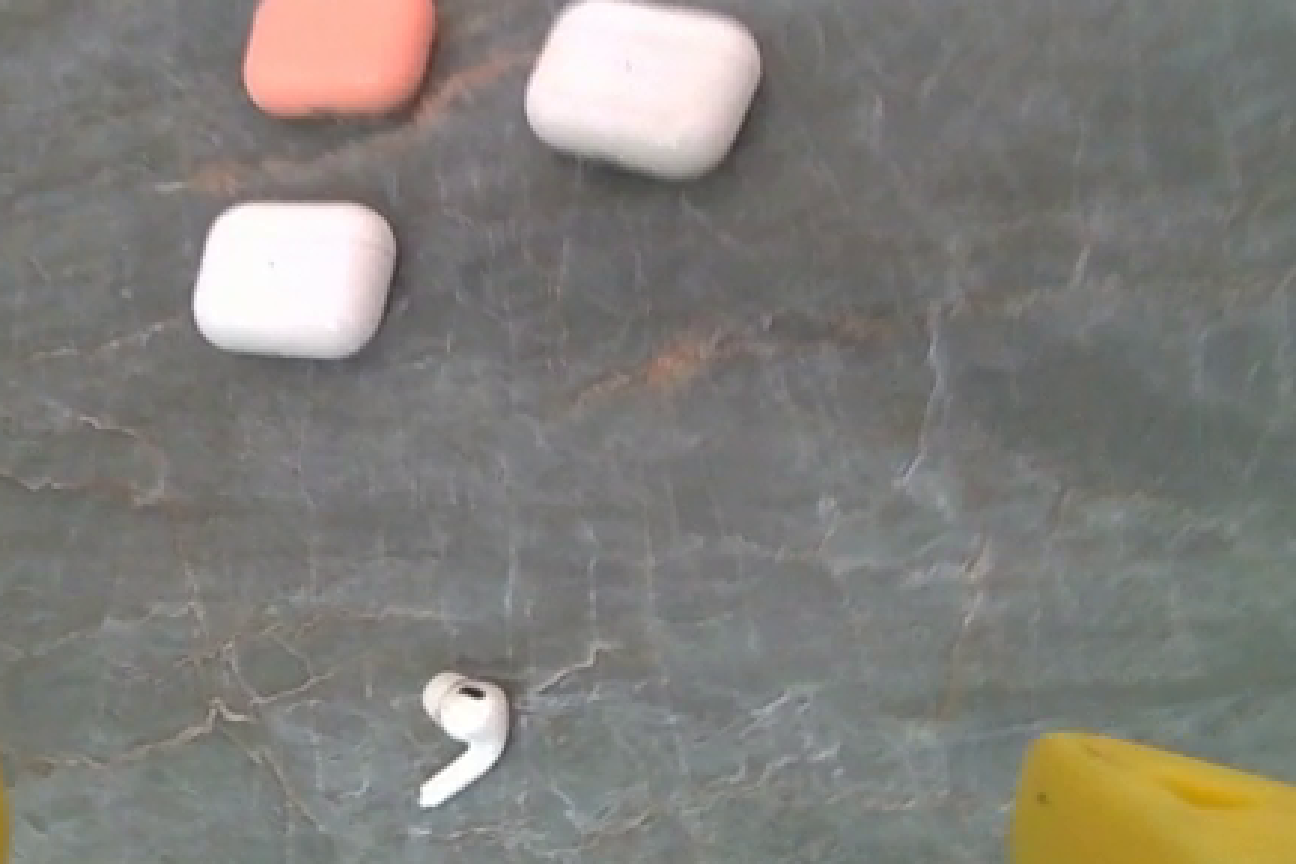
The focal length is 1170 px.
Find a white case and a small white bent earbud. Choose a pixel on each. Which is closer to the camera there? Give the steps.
White case: at (642, 87), depth: about 30.0 cm
Small white bent earbud: at (469, 707), depth: about 27.1 cm
Comparison: 27.1 < 30.0
Closer to the camera: small white bent earbud
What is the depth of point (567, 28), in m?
0.32
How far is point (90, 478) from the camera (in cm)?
35.0
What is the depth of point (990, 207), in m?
0.28
